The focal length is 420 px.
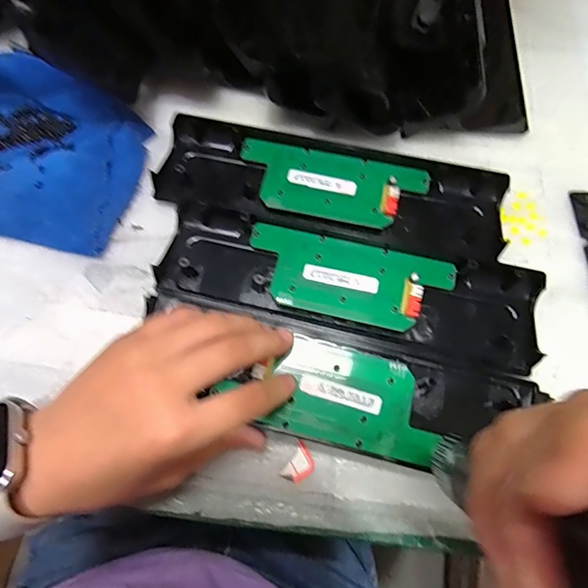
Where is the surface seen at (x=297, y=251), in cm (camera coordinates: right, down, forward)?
(0.2, -2.9, 28.6)

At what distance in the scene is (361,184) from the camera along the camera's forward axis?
307mm

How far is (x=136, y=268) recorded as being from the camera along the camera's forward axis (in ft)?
0.972

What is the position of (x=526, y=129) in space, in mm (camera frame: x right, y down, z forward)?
(181, -128, 329)

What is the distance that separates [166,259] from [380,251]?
0.478ft

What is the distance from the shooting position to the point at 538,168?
0.322 m

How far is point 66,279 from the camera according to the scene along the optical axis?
286mm

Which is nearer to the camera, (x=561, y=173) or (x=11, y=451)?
(x=11, y=451)

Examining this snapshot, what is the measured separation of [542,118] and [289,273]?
0.246m

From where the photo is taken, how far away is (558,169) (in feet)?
1.053

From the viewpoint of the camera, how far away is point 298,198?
0.999 ft

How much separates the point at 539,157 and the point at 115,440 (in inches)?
13.60

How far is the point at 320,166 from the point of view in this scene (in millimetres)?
311

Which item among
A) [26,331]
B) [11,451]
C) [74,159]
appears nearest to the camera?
[11,451]

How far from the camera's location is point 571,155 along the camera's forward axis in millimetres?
328

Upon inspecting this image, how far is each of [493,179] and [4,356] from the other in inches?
13.67

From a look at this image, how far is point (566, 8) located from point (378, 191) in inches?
10.93

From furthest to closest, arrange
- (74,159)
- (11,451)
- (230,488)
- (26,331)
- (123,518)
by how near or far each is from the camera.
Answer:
(123,518) → (74,159) → (26,331) → (230,488) → (11,451)

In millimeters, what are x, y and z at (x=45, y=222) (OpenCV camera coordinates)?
(-176, -51, 300)

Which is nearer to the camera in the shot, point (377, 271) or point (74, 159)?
point (377, 271)

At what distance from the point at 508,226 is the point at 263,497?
0.248 m

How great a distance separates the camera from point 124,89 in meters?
0.311

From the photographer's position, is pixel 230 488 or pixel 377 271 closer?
pixel 230 488
